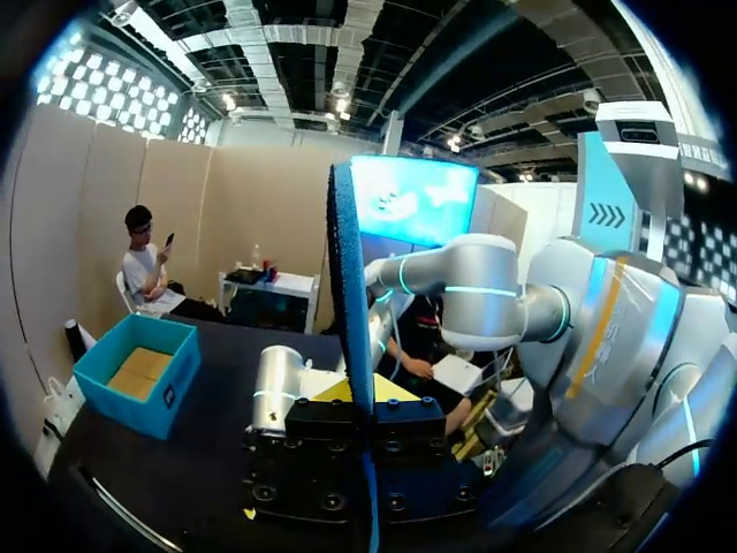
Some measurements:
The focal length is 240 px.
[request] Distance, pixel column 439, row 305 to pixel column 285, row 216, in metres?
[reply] 1.60 m
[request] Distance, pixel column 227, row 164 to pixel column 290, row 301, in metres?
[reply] 1.63 m
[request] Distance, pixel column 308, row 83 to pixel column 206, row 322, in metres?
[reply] 6.59 m
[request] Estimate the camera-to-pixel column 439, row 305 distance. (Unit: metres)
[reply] 1.50 m
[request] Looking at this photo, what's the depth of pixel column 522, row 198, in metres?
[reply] 2.79 m
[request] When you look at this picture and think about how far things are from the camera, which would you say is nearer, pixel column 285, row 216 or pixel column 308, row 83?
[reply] Pixel column 285, row 216
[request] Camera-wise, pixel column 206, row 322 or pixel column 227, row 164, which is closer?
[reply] Pixel column 206, row 322
